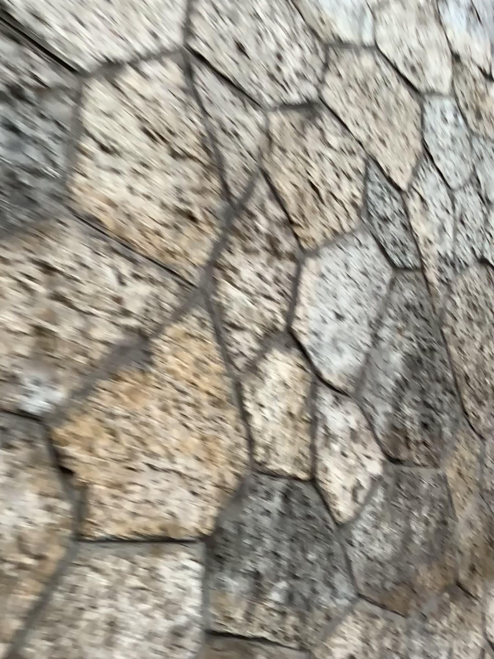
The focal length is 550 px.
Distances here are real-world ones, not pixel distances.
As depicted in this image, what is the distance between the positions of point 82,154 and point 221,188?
0.33 m

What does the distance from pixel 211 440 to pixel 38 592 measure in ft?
1.41

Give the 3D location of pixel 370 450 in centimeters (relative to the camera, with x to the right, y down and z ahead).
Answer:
(35, 36, 154)

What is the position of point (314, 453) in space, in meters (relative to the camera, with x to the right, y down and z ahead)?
(0.17, 0.33, 1.39)

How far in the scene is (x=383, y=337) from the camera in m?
1.62

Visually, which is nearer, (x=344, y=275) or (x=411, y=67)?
(x=344, y=275)

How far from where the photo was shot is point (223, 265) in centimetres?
124

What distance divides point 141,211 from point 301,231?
1.49 ft

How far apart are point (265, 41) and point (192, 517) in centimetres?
114

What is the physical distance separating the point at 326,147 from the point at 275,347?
1.91 ft

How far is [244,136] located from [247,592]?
1050 millimetres

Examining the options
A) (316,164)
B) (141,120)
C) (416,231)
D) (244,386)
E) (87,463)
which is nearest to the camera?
(87,463)

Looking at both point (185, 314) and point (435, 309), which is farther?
point (435, 309)

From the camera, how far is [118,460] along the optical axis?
3.44 ft

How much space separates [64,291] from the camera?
3.29 ft

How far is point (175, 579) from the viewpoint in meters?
1.12

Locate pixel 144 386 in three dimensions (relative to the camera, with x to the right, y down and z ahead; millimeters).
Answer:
(-203, 127, 1098)

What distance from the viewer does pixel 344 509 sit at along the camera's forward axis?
1.45 m

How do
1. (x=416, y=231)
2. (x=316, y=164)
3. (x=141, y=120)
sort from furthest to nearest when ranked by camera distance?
(x=416, y=231) > (x=316, y=164) > (x=141, y=120)

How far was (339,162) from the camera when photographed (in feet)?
5.02

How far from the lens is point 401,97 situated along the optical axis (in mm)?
1751

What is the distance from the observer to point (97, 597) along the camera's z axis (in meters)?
1.01

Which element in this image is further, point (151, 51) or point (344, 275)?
point (344, 275)
